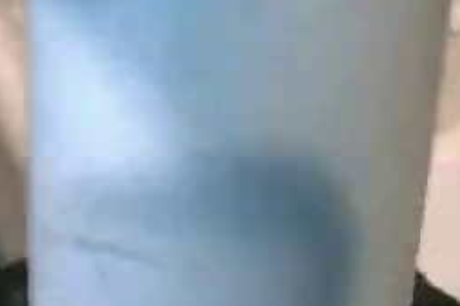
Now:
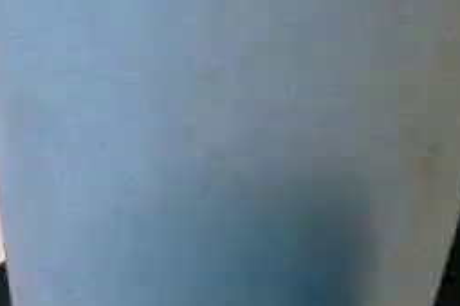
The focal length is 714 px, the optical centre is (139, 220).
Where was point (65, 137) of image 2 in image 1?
moved
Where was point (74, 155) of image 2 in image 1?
moved
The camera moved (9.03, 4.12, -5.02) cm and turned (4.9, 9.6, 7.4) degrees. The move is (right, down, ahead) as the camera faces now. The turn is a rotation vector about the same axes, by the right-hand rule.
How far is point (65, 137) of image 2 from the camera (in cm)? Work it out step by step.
In image 1: it moved, so can't triangulate
Estimated depth ≈ 5.3 cm
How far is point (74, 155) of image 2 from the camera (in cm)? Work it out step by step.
In image 1: it moved, so can't triangulate
Estimated depth ≈ 5.3 cm
